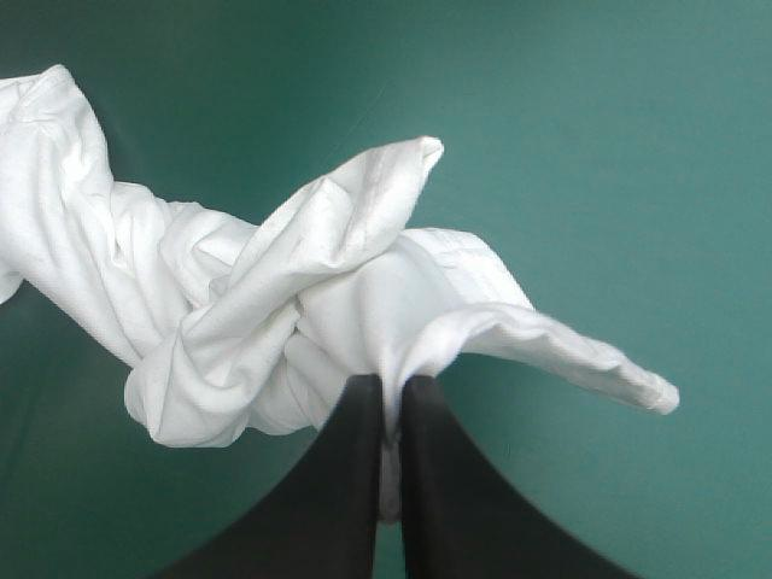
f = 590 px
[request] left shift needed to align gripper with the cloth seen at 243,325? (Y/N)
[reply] Y.
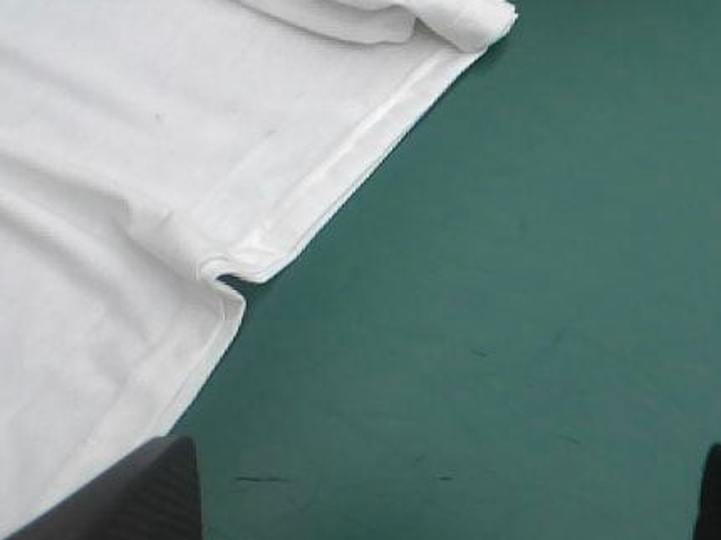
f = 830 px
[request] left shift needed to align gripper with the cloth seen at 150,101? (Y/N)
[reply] Y.
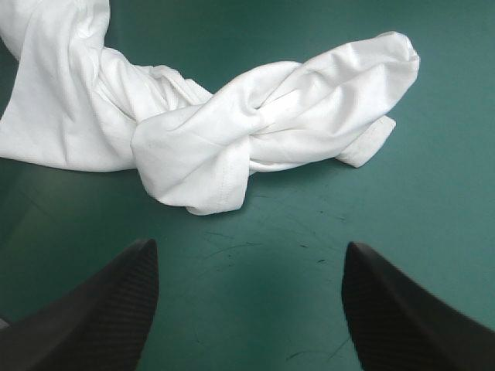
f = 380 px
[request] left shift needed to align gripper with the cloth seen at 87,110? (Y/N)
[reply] Y.
